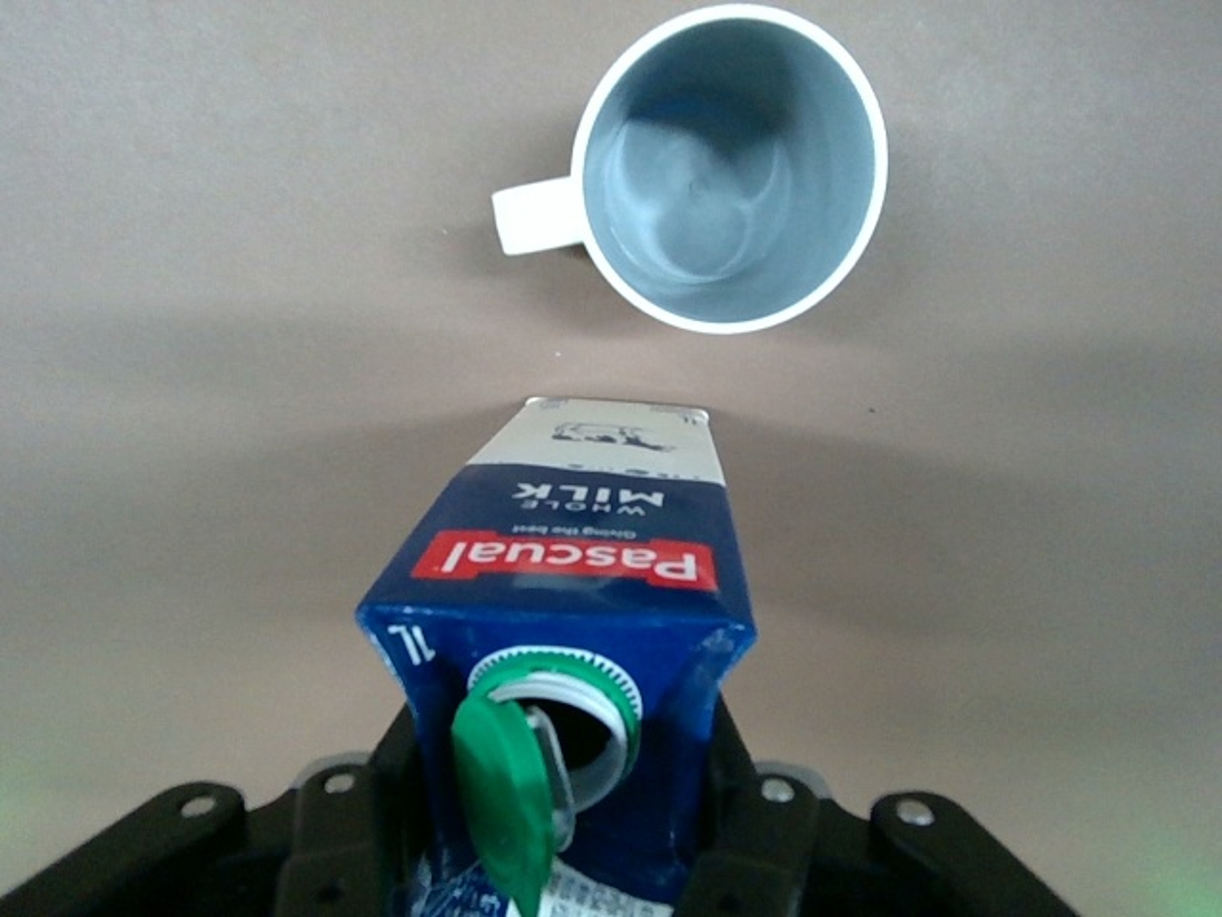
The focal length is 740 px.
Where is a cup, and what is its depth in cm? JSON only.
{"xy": [722, 190], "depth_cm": 27.7}
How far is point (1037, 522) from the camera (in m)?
0.32
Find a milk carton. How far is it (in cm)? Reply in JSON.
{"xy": [558, 619], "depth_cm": 11.3}
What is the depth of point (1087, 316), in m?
0.29
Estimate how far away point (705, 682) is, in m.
0.12
